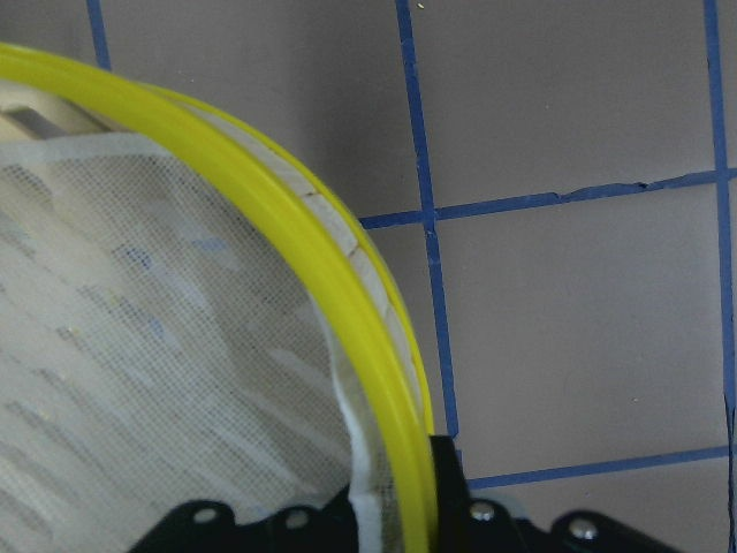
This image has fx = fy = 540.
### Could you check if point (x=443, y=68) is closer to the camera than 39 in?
Yes.

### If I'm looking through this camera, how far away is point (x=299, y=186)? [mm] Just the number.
130

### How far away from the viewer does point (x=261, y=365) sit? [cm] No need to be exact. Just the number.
18

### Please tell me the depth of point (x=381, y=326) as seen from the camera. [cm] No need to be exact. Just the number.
12

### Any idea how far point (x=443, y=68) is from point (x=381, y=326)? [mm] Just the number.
345

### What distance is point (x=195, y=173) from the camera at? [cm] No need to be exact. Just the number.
16

